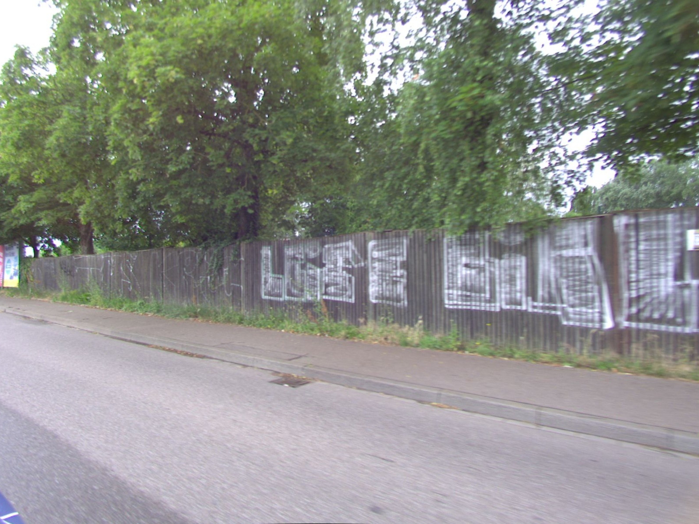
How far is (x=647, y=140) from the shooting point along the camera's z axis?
8.82m

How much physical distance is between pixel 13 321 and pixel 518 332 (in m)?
13.9

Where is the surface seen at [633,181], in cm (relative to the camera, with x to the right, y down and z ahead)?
(572, -158, 924)

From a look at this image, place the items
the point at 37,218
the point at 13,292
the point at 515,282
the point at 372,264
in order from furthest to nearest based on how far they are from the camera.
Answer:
the point at 13,292 > the point at 37,218 > the point at 372,264 > the point at 515,282

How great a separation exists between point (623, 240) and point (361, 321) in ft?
14.8

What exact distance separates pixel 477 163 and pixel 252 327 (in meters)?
5.94

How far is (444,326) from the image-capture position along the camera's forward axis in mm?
7648

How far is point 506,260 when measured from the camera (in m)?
7.04

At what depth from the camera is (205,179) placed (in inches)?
326

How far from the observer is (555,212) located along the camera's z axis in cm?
652

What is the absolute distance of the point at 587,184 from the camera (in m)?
9.46

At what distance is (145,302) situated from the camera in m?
14.1

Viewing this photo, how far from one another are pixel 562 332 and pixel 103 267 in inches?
630

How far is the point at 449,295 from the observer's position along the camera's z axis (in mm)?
7615

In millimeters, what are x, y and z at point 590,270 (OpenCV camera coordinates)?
(3340, 111, 6319)

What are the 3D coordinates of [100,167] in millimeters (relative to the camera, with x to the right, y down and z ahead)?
(-5891, -2185, 9903)

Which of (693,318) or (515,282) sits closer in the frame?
(693,318)

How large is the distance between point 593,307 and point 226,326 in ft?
23.4

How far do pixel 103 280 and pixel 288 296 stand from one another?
10.3 metres

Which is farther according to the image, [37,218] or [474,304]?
[37,218]

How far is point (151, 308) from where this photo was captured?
41.1ft

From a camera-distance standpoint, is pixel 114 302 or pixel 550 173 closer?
pixel 550 173

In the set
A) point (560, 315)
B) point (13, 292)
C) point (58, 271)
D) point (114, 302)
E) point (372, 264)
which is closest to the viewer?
point (560, 315)
